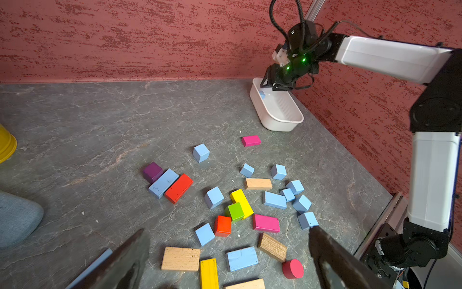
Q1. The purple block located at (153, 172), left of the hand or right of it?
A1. left

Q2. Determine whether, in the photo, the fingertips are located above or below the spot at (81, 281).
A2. above

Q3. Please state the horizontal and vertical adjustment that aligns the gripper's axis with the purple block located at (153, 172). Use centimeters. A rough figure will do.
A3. left: 16cm / down: 12cm

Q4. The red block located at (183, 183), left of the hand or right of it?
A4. left

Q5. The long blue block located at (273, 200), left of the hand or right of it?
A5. right

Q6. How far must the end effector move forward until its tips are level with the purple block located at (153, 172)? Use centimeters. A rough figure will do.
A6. 22cm

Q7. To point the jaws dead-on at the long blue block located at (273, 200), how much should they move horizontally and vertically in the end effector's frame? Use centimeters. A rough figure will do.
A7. right: 11cm / down: 22cm

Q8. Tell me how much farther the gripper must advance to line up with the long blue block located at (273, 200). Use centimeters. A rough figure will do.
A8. 25cm

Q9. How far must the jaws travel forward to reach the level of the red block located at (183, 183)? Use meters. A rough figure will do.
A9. 0.23m

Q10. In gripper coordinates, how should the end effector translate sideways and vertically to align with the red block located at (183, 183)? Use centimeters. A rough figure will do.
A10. left: 10cm / down: 15cm

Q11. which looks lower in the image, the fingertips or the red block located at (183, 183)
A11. the fingertips

